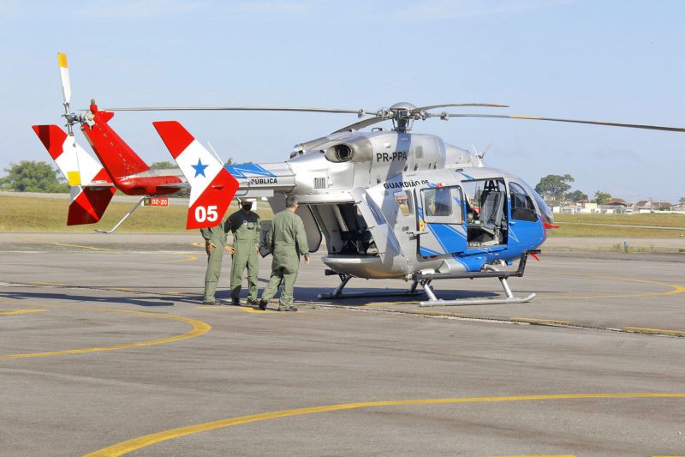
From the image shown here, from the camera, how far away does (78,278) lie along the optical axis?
2633 cm

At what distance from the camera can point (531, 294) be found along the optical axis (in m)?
21.7

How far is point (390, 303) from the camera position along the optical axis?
20.4 m

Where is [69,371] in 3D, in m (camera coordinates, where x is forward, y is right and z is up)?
(10.75, -3.11, -1.63)

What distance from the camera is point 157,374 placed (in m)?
10.7

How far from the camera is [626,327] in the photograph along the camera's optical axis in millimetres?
16453

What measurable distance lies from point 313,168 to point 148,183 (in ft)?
10.8

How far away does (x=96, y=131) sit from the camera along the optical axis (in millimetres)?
17688

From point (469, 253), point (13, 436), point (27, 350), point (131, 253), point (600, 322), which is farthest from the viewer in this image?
point (131, 253)

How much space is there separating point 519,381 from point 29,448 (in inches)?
216

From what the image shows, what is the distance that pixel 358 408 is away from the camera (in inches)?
348

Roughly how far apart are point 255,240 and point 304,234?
1663mm

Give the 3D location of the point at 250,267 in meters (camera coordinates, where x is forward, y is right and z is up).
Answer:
(19.62, -1.91, -0.82)

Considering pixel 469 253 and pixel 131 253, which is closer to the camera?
pixel 469 253

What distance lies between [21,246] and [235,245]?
25.4 meters

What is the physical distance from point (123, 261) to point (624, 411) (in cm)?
2767

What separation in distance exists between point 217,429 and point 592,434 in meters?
3.11

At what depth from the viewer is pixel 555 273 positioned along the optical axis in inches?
1217

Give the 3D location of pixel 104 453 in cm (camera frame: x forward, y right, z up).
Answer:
(704, -178, -167)

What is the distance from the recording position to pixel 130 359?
11828 mm

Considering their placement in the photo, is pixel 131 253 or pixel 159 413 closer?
pixel 159 413

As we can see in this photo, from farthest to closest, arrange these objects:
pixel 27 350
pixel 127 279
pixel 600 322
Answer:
pixel 127 279, pixel 600 322, pixel 27 350
